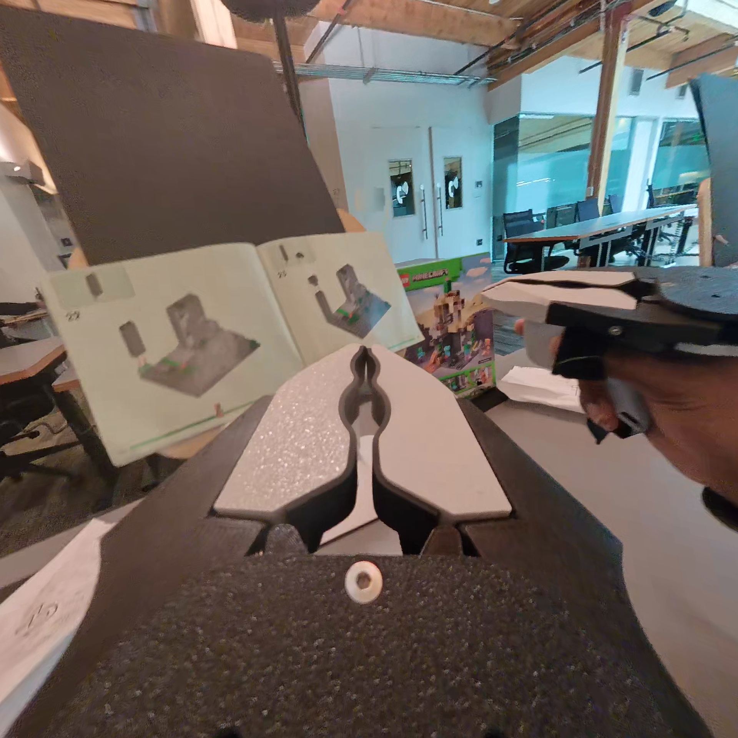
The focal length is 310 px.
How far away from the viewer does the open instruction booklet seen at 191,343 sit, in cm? 31cm
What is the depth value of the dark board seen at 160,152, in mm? 331mm
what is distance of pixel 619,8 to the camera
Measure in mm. 3631mm
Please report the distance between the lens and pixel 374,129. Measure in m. 4.49m
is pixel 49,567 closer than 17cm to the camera no
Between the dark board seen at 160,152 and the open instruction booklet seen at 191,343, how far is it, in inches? 8in
